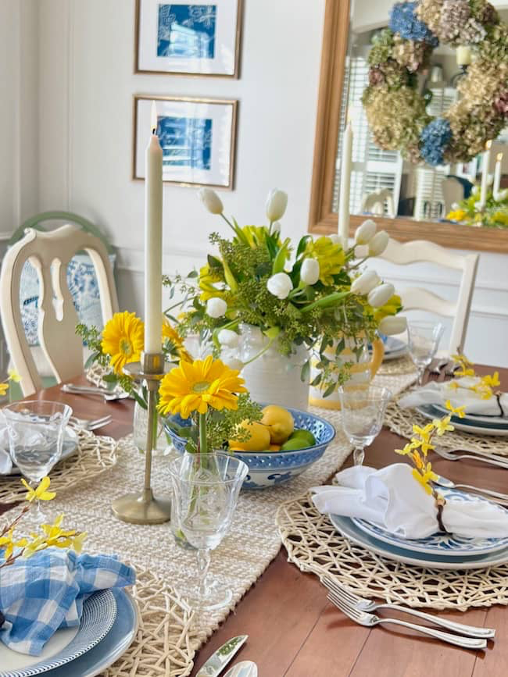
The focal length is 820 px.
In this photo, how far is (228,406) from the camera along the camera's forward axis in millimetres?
987

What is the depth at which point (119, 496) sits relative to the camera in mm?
1235

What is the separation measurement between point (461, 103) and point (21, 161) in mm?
1883

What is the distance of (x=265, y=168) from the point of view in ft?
11.0

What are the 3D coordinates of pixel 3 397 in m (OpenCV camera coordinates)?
(-0.99, 0.23, 3.23)

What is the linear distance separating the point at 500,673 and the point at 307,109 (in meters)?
2.70

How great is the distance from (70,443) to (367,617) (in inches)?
24.5

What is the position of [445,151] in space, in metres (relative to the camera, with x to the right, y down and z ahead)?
(0.71, -0.69, 3.03)

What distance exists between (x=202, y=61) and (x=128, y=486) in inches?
97.8

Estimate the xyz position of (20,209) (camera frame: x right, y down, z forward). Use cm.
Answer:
(-103, -57, 362)

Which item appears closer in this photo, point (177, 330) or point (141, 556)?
point (141, 556)

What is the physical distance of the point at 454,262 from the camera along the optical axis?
2.53 m

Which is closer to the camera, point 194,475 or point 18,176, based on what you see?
point 194,475

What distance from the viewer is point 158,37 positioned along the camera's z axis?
11.2 ft

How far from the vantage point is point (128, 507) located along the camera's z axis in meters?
1.17

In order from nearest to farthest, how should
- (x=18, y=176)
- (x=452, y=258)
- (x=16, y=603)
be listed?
(x=16, y=603) → (x=452, y=258) → (x=18, y=176)

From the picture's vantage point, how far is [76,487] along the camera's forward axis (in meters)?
1.26

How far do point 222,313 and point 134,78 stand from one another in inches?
94.3

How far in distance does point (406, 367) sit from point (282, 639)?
4.23ft

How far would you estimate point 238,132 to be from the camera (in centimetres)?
337

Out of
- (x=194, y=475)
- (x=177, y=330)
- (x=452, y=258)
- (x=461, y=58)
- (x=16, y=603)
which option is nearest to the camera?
(x=16, y=603)

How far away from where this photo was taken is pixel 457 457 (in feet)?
4.90

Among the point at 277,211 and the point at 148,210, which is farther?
the point at 277,211
